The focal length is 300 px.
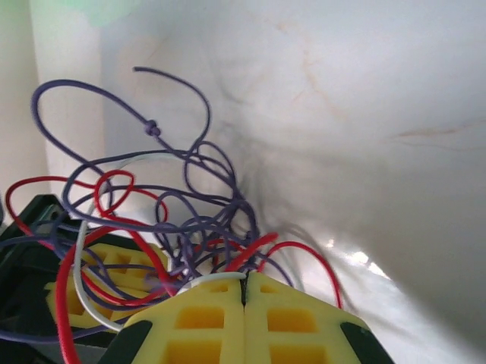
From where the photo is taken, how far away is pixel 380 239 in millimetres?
94

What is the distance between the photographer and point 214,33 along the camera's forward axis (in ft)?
0.47

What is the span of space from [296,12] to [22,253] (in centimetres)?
15.3

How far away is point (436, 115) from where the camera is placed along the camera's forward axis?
7.8cm

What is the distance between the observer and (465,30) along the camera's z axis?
0.07 m

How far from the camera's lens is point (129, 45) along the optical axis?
0.22 metres

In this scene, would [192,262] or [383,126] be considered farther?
[192,262]

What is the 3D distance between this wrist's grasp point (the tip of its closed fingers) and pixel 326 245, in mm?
35

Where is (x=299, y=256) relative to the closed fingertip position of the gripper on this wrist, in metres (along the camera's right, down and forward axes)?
(0.022, -0.003, 0.026)

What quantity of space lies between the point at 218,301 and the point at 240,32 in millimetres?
110

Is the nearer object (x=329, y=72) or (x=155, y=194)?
(x=329, y=72)

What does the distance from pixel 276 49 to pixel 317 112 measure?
3.1 centimetres

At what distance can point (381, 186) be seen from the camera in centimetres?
9.1

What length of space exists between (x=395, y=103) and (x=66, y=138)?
447 mm

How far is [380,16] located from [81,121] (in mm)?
347

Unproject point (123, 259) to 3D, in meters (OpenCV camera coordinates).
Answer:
(-0.057, 0.038, 0.144)

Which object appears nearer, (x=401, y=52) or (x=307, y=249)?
(x=401, y=52)

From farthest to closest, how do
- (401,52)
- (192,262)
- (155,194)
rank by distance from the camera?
1. (155,194)
2. (192,262)
3. (401,52)

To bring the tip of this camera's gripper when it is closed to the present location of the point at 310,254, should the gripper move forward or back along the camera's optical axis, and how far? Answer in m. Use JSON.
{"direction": "forward", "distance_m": 0.022}

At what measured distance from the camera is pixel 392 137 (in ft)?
0.28

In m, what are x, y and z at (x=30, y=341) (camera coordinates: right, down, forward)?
(-0.079, 0.060, 0.111)

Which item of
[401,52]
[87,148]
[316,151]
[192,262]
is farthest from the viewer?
[87,148]

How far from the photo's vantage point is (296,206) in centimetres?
11.8

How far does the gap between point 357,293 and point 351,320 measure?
42 millimetres

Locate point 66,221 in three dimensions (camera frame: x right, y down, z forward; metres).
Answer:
(-0.099, 0.022, 0.167)

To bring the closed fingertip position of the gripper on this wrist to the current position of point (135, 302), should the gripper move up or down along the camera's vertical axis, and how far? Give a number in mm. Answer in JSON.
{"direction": "down", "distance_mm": 18}

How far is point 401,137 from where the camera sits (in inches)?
3.35
